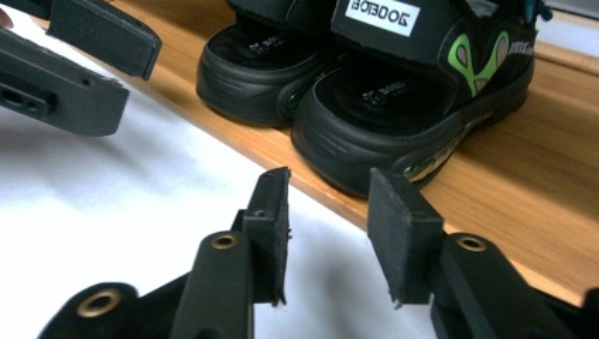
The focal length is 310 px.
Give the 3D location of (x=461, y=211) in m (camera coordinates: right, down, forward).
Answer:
(0.077, 0.020, 0.145)

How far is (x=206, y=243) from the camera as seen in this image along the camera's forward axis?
0.07 metres

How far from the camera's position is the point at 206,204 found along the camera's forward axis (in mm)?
151

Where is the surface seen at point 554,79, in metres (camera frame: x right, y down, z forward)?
(0.180, -0.063, 0.215)

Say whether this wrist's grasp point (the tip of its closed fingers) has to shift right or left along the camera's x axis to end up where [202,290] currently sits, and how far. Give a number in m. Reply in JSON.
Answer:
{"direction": "left", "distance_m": 0.025}

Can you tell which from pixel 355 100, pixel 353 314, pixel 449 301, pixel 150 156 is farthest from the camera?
pixel 150 156

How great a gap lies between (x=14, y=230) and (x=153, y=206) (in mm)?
62

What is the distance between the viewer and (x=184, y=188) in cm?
15.7

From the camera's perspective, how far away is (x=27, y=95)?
97 mm

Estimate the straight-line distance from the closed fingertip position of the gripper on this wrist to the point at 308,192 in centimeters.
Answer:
4.1

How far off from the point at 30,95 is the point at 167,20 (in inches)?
7.64

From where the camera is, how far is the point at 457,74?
0.13 metres

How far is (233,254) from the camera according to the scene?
6.3 centimetres

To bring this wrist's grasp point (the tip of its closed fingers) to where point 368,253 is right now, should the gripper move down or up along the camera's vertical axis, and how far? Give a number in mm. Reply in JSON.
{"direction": "down", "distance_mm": 31}

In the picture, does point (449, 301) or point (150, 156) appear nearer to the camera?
point (449, 301)

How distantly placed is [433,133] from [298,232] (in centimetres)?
7.3

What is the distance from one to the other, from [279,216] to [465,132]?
12.7 centimetres

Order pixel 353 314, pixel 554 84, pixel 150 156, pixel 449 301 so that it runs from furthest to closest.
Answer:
pixel 554 84
pixel 150 156
pixel 353 314
pixel 449 301

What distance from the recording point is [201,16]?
26.6 centimetres

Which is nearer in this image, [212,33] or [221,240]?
[221,240]

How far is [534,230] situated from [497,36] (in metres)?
0.09

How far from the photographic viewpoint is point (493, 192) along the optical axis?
0.15 m

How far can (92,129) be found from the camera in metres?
0.11

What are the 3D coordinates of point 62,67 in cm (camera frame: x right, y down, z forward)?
(-7.8, -3.4, 10.1)

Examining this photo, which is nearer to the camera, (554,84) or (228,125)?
(228,125)

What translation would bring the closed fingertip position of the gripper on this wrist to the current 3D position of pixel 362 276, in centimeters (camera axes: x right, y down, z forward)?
(1.8, 3.9, 1.7)

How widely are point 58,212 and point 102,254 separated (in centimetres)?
3.7
